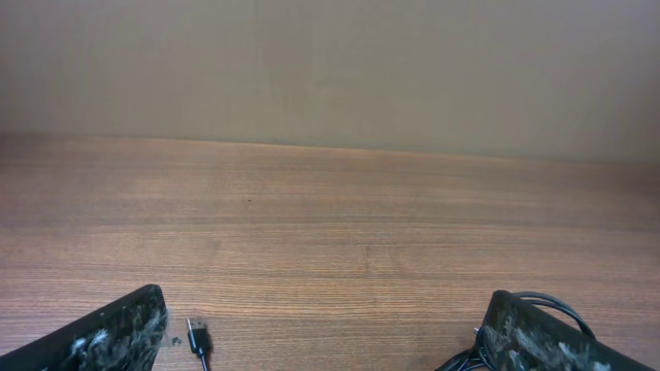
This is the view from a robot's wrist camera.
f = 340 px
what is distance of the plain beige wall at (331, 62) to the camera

It's 56.5 cm away.

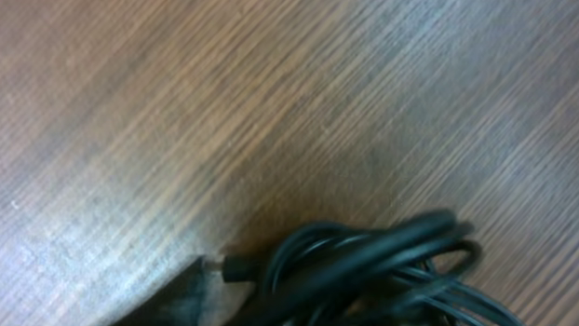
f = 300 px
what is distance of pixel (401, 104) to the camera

It's 12.3 cm away.

